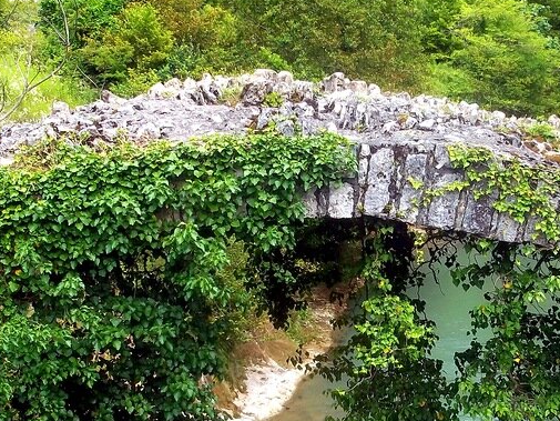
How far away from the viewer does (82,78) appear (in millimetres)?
18212

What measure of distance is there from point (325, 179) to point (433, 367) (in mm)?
2265

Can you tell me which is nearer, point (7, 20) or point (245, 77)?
point (245, 77)

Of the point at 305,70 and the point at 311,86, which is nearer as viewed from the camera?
the point at 311,86

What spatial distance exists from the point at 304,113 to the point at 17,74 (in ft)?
28.2

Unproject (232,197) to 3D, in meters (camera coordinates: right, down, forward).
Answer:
(-0.37, -0.10, 5.62)

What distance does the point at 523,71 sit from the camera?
2206 centimetres

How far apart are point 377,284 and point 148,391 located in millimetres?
2108

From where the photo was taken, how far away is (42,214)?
528 cm

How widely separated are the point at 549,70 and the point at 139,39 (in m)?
12.9

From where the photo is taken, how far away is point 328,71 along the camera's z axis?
17.7 meters

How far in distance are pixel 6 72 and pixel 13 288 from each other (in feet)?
28.3

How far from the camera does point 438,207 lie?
5.70 m

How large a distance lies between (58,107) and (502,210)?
3.91 metres

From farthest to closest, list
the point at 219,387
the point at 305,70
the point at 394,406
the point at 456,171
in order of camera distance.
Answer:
the point at 305,70, the point at 219,387, the point at 394,406, the point at 456,171

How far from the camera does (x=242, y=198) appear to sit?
5.68 meters

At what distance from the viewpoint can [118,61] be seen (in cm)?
1853

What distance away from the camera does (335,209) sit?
5.83m

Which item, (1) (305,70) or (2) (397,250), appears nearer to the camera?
(2) (397,250)

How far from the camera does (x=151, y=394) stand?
18.9 ft

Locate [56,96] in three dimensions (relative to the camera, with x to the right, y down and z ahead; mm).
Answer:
(-4510, -2285, 14697)

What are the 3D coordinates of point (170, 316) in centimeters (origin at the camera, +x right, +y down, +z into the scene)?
(-87, 84, 568)

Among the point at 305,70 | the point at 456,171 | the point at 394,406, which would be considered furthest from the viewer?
the point at 305,70
